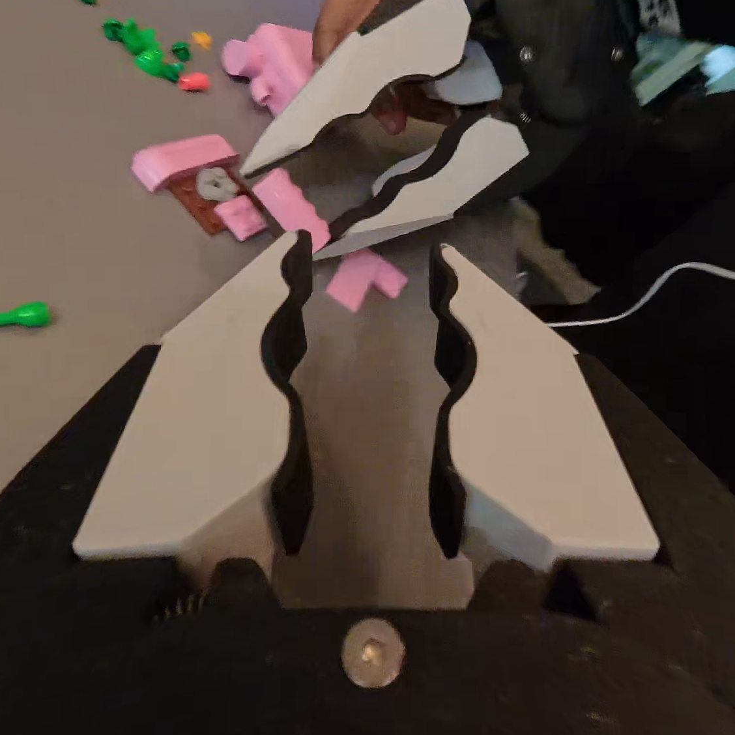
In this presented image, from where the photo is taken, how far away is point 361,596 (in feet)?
0.57

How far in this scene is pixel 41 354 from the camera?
0.14 m

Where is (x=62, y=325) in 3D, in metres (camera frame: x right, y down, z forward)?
(-0.086, -0.013, 0.149)

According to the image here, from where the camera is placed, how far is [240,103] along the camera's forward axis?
0.24 metres

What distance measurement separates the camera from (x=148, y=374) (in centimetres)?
9.0

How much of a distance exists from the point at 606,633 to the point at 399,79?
0.589ft

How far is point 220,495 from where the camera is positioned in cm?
7.2

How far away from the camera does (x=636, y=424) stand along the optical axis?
8.1 centimetres

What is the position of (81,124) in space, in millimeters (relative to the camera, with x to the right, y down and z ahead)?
(-103, -88, 180)

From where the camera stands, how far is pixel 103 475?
0.247 feet

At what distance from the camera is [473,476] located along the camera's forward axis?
0.07 metres

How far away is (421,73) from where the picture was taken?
178 mm

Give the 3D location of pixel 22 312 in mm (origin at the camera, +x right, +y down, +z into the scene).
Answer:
(-90, -16, 138)
